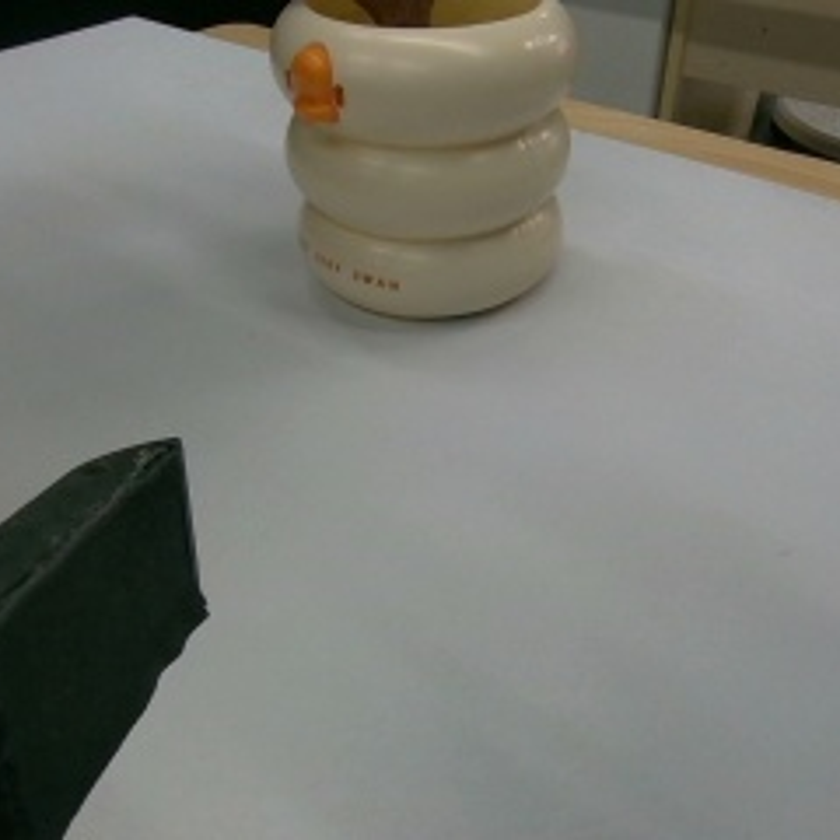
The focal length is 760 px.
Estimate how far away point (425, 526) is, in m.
0.210
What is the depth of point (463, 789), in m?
0.157
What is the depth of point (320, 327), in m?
0.281
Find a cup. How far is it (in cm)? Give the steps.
Pixel: (425, 159)
Endpoints: (288, 159), (565, 159)
Span in the image = 565 - 288 = 277 px
Physical span ≈ 9.4 cm
Depth = focal length * physical span / span in the image = 760 * 9.4 / 277 = 25.8 cm
